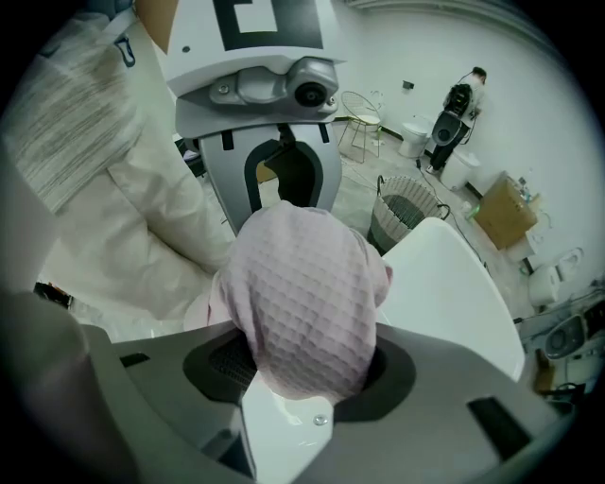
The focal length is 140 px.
If I'm looking through this camera, how far away is the spot at pixel (337,217)? (Unit: inches) -> 43.2 inches
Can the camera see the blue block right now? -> nope
Where in the image do you see the basket, and how far from the camera (in inches)? -> (406,216), 33.3 inches
I'd like the distance from the camera to the spot at pixel (397,146). (Unit: inches) -> 72.6 inches
